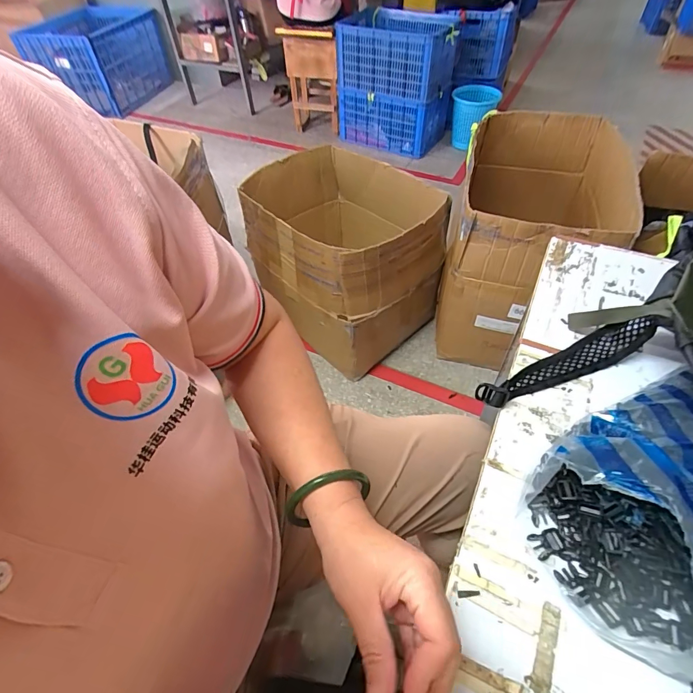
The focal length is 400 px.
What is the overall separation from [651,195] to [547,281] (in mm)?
946

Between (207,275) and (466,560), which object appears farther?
(466,560)

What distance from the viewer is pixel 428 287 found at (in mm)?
1312

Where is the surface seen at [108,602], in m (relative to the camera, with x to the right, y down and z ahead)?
(-0.123, 0.133, 0.207)

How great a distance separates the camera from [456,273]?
1155 mm

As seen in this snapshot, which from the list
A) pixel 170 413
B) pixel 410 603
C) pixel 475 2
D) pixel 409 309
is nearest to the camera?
pixel 170 413

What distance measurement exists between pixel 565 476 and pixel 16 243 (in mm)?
462

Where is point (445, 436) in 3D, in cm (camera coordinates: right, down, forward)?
(13.1, 11.9, 52.8)

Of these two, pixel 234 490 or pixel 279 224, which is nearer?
pixel 234 490

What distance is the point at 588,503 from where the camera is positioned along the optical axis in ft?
1.27

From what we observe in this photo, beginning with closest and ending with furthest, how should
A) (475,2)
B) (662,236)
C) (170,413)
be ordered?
(170,413)
(662,236)
(475,2)

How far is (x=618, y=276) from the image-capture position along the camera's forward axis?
0.61 meters

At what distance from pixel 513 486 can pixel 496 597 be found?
4.15 inches

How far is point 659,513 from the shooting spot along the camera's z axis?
37.6 centimetres

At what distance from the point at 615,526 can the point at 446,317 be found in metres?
0.97

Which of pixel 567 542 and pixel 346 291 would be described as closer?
pixel 567 542

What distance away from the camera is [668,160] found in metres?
1.14

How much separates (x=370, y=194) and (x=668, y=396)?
1.23 meters

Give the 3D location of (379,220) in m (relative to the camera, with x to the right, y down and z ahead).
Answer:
(0.125, -0.479, 1.523)

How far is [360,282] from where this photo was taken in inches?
43.65

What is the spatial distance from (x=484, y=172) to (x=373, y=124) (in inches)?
39.77

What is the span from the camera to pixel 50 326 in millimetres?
177

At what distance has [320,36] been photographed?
2.00 m
